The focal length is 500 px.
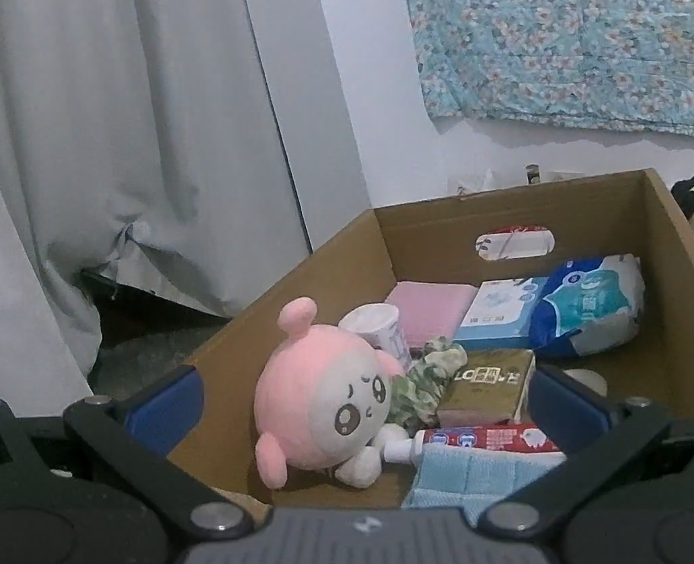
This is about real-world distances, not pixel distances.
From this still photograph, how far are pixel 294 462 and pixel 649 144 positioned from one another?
62.40 inches

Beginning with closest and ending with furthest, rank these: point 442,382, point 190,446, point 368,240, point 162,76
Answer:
point 190,446
point 442,382
point 368,240
point 162,76

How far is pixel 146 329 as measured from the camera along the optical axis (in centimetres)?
173.9

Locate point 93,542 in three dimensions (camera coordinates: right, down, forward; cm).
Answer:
(-3.2, 3.3, 5.1)

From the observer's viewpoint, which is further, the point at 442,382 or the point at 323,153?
the point at 323,153

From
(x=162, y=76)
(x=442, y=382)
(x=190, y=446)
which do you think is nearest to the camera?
(x=190, y=446)

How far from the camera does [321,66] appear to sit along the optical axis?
1.324 meters

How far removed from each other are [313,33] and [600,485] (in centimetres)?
143.3

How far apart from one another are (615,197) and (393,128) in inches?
45.77

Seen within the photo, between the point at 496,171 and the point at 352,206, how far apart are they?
617 mm

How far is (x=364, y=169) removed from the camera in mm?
1410

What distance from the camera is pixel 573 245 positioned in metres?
0.490

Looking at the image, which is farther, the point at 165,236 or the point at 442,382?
the point at 165,236

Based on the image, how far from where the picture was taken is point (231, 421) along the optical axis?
33.4 cm

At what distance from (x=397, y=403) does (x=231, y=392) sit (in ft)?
0.411

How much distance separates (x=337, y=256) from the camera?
18.70 inches

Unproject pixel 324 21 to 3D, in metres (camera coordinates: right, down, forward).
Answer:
(-0.068, -0.715, 1.253)

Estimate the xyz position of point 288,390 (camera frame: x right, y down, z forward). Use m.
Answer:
(-0.039, 0.073, 0.331)

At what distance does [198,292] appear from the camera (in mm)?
1527

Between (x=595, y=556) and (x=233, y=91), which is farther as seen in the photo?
(x=233, y=91)

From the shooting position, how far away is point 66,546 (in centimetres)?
4.9

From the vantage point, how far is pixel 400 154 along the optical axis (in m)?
1.565

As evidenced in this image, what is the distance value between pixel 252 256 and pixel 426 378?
1.192m
